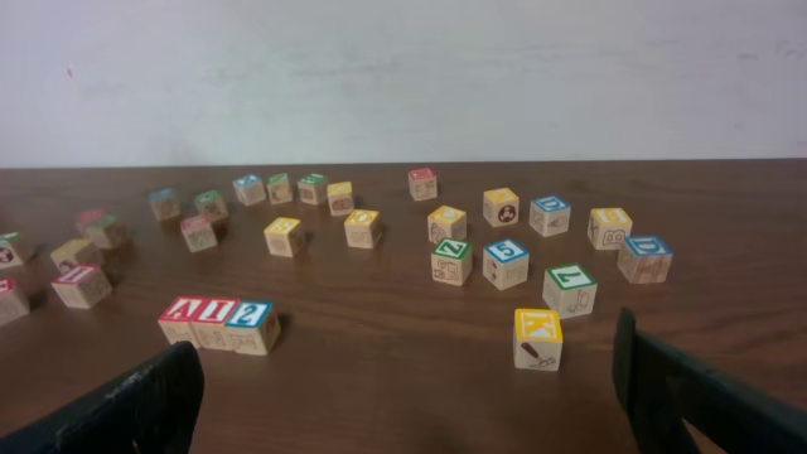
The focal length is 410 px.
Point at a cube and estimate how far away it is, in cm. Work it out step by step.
Location: (506, 259)
Endpoints: (506, 240), (506, 288)
Size in pixels = 288 - 240 = 48 px
Actual size ≈ 4.3 cm
Distance from the camera = focal length * actual size / size in pixels = 410 * 4.3 / 48 = 36.7 cm
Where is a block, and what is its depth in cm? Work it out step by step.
Location: (536, 328)
Endpoints: (538, 309), (538, 370)
Size in pixels = 370 - 309 = 61 px
Actual size ≈ 4.2 cm
Distance from the camera = focal length * actual size / size in pixels = 410 * 4.2 / 61 = 28.2 cm
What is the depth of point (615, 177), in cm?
53.6
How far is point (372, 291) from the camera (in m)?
0.382
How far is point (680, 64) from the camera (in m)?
0.505
